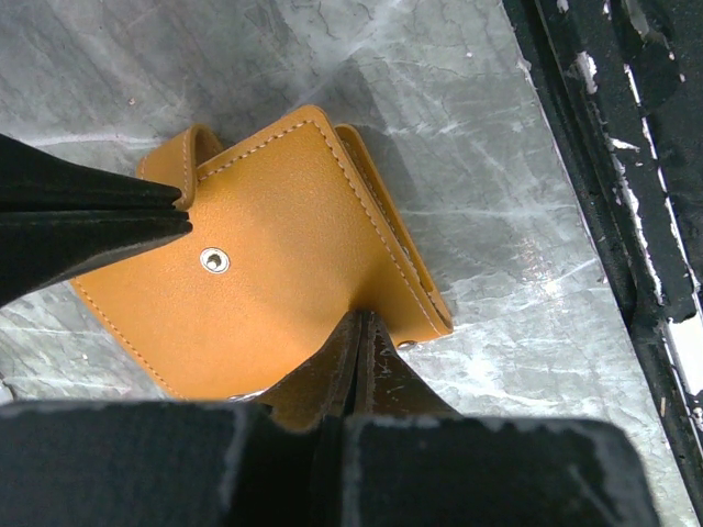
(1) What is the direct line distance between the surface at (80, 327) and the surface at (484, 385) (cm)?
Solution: Around 16.5 centimeters
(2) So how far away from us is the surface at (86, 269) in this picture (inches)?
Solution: Around 4.4 inches
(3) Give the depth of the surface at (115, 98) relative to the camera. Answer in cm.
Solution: Around 15.0 centimeters
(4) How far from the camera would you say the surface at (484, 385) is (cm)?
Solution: Around 16.5 centimeters
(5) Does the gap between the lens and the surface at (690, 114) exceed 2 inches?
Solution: Yes
